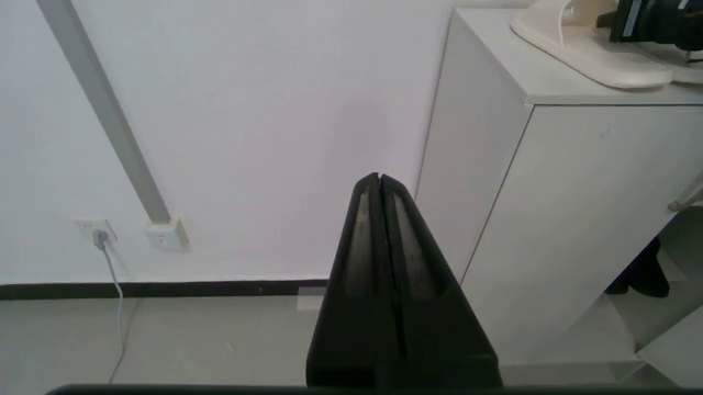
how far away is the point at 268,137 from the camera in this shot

612 mm

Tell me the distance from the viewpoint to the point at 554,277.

477 mm

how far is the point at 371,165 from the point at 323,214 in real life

160 mm

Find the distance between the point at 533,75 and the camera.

325 mm

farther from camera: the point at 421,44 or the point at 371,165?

the point at 371,165

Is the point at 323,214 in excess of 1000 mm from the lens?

no

